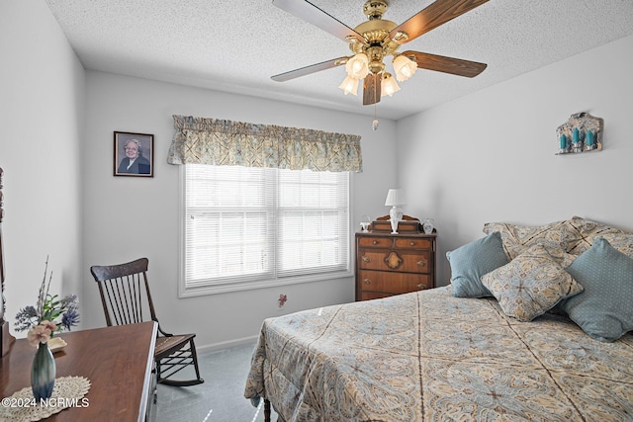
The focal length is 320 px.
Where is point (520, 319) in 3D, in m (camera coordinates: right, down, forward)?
(1.29, 0.69, 2.05)

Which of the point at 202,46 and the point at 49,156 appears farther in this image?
the point at 202,46

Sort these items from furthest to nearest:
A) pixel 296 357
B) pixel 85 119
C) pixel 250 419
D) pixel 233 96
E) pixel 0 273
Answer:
1. pixel 233 96
2. pixel 85 119
3. pixel 250 419
4. pixel 296 357
5. pixel 0 273

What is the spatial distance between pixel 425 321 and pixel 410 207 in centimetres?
246

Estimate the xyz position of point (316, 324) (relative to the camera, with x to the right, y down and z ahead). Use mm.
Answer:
(3, 688, 1965)

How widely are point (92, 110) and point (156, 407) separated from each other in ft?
8.04

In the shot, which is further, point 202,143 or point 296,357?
point 202,143

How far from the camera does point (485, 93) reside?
3352 millimetres

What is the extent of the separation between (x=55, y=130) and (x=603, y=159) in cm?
386

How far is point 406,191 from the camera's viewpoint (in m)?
4.37

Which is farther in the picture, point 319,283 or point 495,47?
point 319,283

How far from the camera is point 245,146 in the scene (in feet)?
11.2

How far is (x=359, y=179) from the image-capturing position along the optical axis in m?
4.20

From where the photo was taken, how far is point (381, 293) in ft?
11.8

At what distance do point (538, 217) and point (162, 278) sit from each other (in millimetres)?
3492

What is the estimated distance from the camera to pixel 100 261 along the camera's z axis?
283cm

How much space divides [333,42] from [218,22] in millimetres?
799

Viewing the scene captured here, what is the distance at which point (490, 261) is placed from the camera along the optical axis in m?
2.62

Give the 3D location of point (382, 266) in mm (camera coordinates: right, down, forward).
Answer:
(731, 616, 3607)

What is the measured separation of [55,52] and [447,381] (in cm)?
282

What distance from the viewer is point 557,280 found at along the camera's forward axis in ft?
6.80

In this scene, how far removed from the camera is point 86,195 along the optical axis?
110 inches

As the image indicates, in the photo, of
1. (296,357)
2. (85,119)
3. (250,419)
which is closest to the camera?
(296,357)
